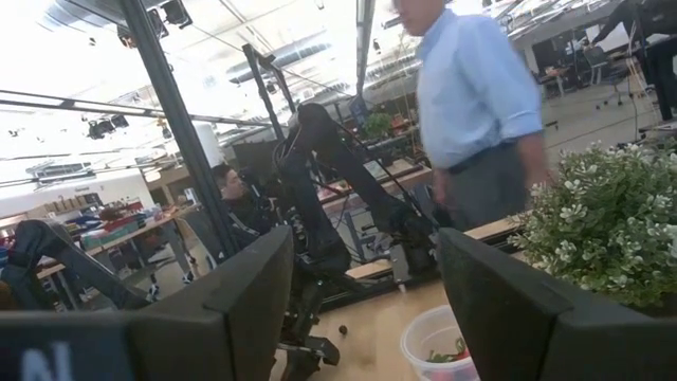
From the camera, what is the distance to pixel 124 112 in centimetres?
414.3

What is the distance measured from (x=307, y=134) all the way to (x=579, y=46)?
4.710 metres

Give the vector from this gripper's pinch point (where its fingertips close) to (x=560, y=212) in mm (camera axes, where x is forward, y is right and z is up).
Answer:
(224, 208, -3)

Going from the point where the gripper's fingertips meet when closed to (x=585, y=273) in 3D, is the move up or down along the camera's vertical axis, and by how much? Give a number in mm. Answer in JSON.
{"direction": "down", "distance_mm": 59}

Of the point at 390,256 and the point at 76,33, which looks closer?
the point at 390,256

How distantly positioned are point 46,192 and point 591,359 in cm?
501.0

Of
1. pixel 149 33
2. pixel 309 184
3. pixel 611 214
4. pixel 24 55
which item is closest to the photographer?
pixel 611 214

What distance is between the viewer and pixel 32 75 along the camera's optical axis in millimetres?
3134

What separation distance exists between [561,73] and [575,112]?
518 millimetres

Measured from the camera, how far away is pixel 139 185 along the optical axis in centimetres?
434.8

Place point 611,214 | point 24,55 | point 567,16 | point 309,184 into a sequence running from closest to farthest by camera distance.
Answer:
point 611,214
point 309,184
point 24,55
point 567,16

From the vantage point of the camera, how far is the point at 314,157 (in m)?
0.611

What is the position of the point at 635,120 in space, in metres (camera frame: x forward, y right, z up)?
(3.346, 2.949, 0.690)

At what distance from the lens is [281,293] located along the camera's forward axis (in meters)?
0.088

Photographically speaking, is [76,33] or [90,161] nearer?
[76,33]

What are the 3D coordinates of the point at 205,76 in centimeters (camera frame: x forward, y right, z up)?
(429.4, -165.2, 142.6)

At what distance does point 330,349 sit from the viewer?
0.517m

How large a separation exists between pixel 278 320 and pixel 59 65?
418.7 cm

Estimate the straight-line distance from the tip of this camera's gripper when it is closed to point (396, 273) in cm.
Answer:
62.0

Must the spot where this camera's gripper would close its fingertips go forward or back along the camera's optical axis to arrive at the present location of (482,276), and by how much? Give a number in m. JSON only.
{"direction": "back", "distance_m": 0.029}

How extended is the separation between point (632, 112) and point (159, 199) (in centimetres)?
548.9

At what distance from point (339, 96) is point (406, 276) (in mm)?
4225

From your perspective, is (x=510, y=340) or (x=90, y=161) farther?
(x=90, y=161)

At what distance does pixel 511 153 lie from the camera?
0.893 metres

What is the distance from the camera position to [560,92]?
417.1cm

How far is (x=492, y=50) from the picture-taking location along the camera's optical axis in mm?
840

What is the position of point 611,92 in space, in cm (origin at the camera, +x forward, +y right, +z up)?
(382.8, 311.1, 110.1)
